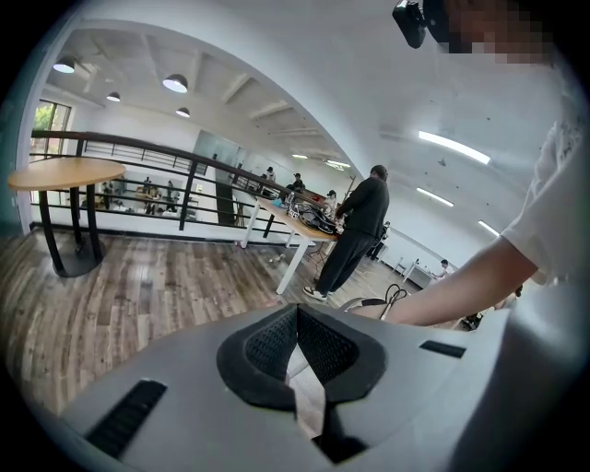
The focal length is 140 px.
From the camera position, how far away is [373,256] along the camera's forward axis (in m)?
5.166

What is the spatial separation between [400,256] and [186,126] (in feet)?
32.628

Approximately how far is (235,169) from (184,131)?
5.437m

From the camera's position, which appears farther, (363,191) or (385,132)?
(385,132)

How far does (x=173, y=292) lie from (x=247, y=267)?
83.7 centimetres

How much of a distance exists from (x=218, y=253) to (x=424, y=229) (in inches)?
256.36

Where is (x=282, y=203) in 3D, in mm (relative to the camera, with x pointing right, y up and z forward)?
(-161, 393, 1682)

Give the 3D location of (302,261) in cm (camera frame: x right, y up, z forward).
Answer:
(12.6, -45.9, 240.6)

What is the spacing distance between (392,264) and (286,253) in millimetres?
4843

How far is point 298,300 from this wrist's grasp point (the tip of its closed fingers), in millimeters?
1484

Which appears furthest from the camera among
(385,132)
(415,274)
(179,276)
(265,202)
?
(415,274)

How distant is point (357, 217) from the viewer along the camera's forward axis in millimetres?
1399

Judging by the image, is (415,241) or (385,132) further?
(415,241)

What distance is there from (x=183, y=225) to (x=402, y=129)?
460.0cm

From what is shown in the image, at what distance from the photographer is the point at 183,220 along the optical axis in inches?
55.18

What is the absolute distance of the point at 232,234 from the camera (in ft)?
6.439

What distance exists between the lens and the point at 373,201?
4.357 ft

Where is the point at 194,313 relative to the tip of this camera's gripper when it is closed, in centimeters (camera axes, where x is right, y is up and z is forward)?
(-73.0, -51.3, 68.4)

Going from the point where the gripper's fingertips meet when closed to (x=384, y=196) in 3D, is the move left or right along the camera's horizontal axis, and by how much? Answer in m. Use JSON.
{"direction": "right", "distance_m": 0.951}

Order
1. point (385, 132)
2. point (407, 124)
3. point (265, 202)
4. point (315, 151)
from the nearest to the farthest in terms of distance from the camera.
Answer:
point (265, 202)
point (407, 124)
point (385, 132)
point (315, 151)

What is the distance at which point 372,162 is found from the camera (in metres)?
3.608

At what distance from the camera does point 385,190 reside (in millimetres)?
1322

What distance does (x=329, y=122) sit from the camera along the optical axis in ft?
6.383

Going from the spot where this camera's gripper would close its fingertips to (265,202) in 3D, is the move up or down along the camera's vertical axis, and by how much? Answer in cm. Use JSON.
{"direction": "up", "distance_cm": 46.3}

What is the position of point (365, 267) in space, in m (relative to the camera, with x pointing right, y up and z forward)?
(2.001, -0.936, 3.698)

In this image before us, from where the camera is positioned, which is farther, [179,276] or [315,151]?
[315,151]

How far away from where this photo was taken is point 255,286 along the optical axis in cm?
136.5
